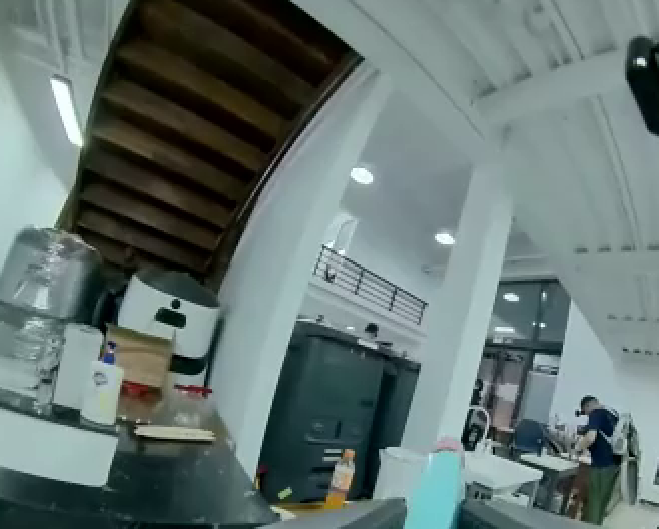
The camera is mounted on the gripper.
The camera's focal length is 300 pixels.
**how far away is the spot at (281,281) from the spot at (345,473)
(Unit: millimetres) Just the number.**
765

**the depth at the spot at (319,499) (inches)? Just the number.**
48.9

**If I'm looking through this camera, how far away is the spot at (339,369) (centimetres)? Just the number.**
144.9

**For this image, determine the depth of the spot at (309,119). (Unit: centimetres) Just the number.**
237.6

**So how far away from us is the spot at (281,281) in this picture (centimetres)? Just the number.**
126.3

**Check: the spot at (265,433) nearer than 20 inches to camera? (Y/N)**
N

